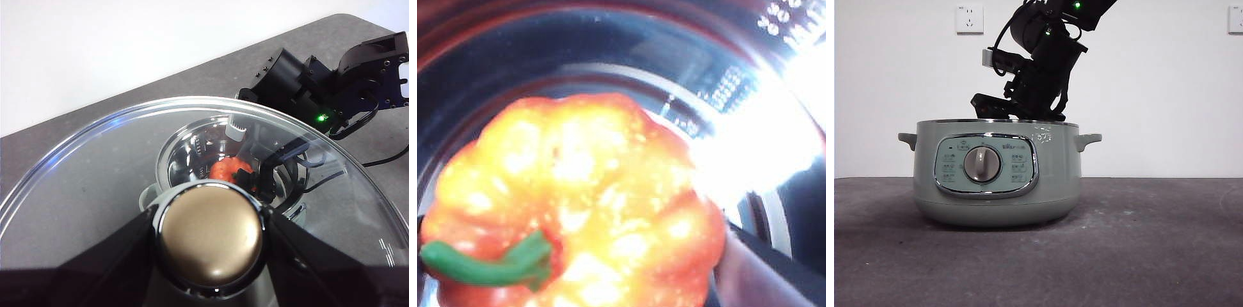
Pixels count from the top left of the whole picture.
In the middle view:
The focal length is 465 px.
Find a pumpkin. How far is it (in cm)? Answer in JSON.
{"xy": [573, 239], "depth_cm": 11.2}
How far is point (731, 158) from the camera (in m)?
0.18
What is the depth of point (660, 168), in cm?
11.4
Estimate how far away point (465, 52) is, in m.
0.17
